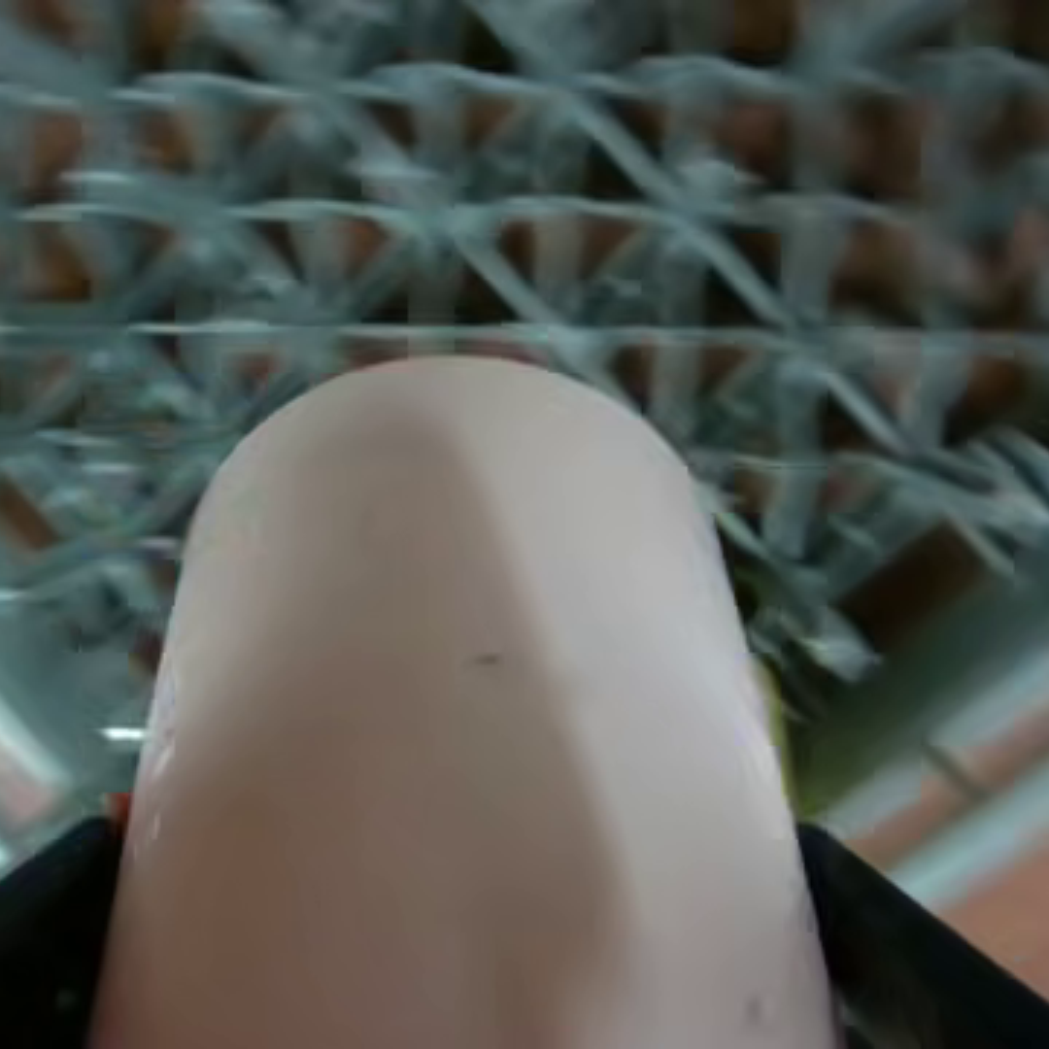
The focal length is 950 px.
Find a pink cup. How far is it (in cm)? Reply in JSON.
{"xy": [470, 686], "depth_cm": 7.7}
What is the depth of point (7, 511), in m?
0.347
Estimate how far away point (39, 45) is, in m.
0.285
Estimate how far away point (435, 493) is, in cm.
8.9
